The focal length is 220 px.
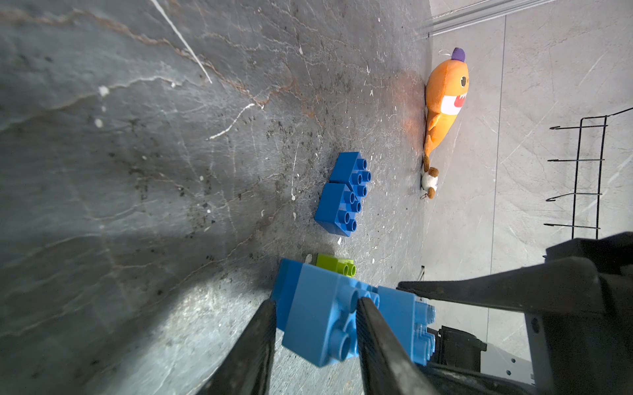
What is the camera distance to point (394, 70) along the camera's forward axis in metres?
0.337

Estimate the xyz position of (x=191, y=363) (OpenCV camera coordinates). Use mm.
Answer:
(-55, 72, 98)

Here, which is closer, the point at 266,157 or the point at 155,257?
the point at 155,257

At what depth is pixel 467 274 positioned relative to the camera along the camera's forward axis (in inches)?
26.07

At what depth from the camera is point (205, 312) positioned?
10.2 cm

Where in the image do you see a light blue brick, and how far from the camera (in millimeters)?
[318,324], 88 millimeters

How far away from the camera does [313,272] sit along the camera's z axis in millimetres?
98

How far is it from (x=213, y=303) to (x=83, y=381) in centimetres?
4.4

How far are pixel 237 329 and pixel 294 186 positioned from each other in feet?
0.275

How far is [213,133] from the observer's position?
10.1cm

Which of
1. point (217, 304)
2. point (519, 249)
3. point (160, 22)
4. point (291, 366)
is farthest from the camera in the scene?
point (519, 249)

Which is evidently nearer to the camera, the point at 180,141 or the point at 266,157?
the point at 180,141

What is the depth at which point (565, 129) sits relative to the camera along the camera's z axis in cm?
54.4

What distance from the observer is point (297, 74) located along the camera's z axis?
14.8 centimetres

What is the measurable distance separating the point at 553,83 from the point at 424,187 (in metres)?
0.401

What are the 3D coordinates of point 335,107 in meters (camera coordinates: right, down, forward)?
(0.018, -0.066, 0.192)

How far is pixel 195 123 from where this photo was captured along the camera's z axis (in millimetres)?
94

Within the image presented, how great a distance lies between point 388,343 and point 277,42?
148 mm
